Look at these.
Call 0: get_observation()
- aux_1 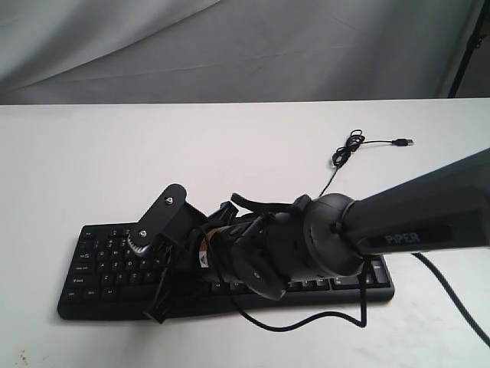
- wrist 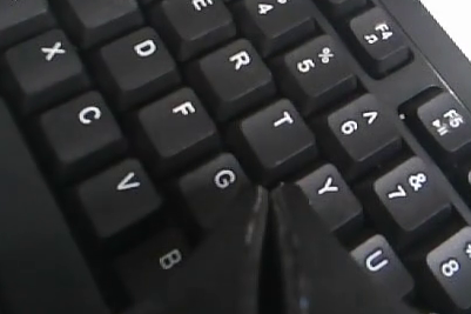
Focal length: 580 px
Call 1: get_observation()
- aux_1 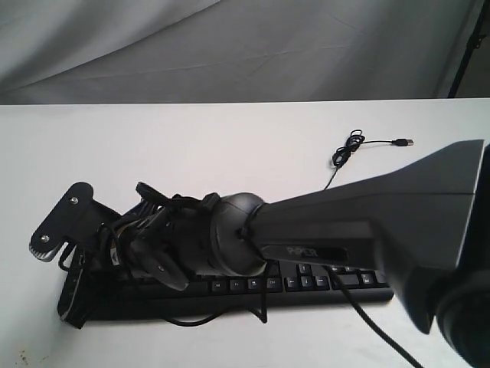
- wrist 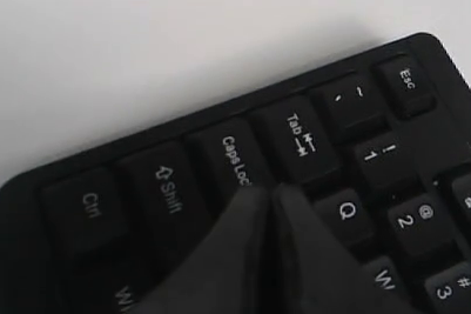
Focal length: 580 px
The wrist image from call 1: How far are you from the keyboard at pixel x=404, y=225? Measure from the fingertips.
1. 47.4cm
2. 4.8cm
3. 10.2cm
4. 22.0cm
2.
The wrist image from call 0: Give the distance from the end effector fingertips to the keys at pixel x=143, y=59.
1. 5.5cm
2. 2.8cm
1.
